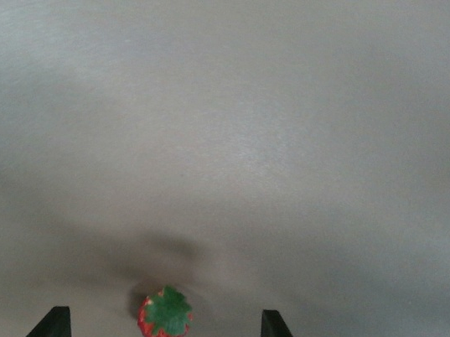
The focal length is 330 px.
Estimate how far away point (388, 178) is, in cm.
20.4
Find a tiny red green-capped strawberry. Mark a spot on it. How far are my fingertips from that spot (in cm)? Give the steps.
Where the fingertips would meet: at (166, 327), depth ~ 16.4 cm
Tiny red green-capped strawberry: at (165, 315), depth ~ 17.9 cm
Forward = object depth - fingertip depth = 17.9 - 16.4 = 1.5 cm
Right of the fingertips ~ -0.2 cm
Down from the fingertips ~ -0.1 cm
Total distance = sqrt(forward**2 + right**2 + down**2) = sqrt(1.5**2 + (-0.2)**2 + (-0.1)**2) = 1.5 cm
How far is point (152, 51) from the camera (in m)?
0.172
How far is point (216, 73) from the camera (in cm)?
17.8
